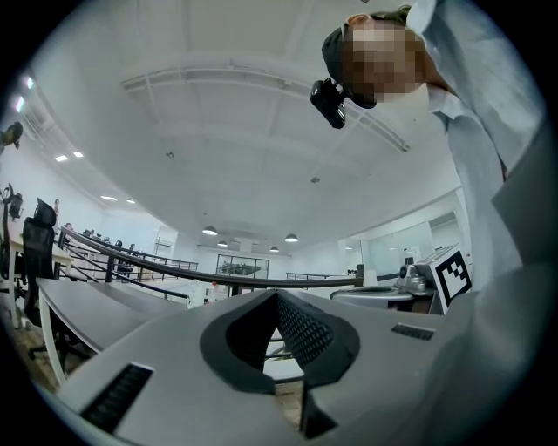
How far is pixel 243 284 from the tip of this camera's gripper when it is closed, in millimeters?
1105

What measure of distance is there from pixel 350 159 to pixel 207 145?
333.2cm

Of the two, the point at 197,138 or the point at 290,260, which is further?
the point at 290,260

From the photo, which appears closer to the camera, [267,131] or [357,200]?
[267,131]

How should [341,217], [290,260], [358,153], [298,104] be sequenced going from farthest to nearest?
1. [290,260]
2. [341,217]
3. [358,153]
4. [298,104]

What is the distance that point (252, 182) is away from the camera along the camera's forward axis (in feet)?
12.50

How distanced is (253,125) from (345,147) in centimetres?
194.6

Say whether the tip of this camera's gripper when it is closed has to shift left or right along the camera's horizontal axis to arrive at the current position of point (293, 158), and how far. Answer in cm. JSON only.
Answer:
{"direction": "right", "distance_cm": 32.4}

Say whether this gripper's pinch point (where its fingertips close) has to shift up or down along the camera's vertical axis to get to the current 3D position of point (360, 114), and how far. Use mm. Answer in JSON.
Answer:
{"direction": "up", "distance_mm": 1786}

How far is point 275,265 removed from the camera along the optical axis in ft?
21.45

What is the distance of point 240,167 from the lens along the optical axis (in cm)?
325.6

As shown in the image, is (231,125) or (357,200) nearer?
(231,125)

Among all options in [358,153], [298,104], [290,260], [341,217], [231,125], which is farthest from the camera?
[290,260]

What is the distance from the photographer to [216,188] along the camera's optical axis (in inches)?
158.89

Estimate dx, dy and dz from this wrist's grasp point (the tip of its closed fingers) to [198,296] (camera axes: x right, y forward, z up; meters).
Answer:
(-0.545, 0.616, -0.438)

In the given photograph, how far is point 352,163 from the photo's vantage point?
2781 millimetres

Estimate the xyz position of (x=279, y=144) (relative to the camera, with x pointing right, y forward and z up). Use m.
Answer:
(0.004, 2.549, 1.674)

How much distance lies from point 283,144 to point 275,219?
3.62 meters

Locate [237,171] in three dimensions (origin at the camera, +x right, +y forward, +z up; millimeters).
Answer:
(-1140, 3379, 1419)

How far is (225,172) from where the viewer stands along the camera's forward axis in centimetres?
342.4

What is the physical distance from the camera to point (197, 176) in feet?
11.31

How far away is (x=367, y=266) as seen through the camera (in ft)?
14.45

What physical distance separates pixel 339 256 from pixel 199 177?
5216 mm

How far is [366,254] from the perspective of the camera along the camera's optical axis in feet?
15.00

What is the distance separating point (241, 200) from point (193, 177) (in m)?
1.79

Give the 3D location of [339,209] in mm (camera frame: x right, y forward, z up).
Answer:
(1938, 3999, 428)

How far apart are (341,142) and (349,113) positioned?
2.258 ft
